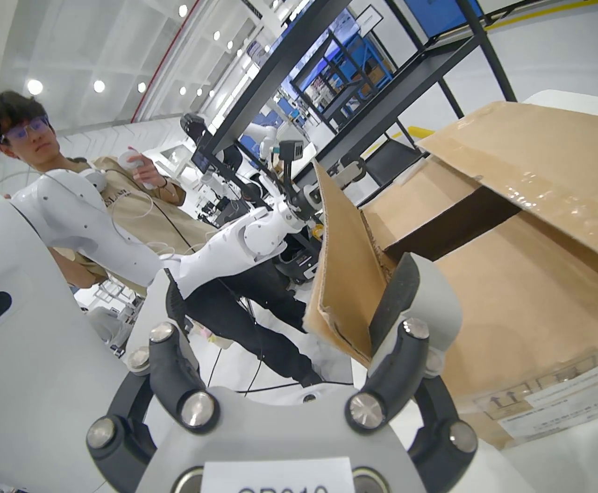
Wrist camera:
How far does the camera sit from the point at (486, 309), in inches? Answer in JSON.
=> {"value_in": 6.1}
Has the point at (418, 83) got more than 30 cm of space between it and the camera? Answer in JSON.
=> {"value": true}
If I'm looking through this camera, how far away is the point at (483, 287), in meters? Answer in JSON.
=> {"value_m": 0.164}
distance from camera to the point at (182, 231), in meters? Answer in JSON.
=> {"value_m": 0.796}
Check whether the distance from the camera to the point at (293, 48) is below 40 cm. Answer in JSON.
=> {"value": false}
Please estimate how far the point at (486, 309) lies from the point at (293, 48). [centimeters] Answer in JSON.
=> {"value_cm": 76.2}
